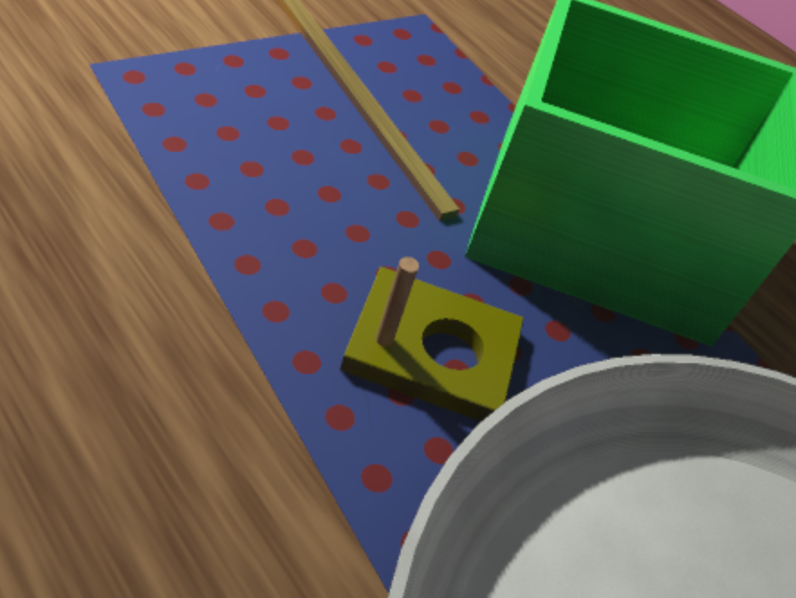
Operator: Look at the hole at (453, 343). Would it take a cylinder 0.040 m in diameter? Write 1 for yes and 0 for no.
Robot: 0
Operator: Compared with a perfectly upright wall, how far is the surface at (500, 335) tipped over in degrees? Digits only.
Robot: 90
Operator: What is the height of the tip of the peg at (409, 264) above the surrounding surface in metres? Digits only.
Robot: 0.047
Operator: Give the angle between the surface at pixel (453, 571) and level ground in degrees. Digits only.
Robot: 30
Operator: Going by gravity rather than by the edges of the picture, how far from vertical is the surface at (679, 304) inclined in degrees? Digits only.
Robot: 0
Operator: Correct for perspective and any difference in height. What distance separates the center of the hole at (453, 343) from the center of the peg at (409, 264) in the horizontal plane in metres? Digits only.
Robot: 0.030
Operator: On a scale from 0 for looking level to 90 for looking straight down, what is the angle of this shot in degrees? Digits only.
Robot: 48
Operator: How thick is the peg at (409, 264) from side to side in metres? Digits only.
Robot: 0.008
